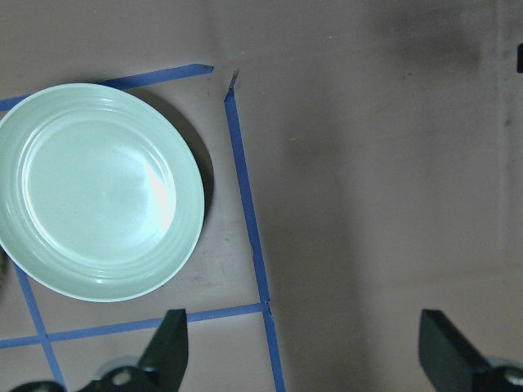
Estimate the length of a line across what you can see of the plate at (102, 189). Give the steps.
Physical size ≈ 19.7 cm
Edge pixels: (102, 86), (102, 301)
Size in the image = 301 - 86 = 215 px
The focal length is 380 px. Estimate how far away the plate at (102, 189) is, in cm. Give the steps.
Depth = focal length × physical size / size in the image = 380 × 19.7 / 215 = 34.8 cm
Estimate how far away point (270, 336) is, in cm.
39.1
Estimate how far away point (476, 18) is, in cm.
32.2
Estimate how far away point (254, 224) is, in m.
0.363
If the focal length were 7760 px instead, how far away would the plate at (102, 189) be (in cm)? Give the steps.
Depth = focal length × physical size / size in the image = 7760 × 19.7 / 215 = 711.0 cm
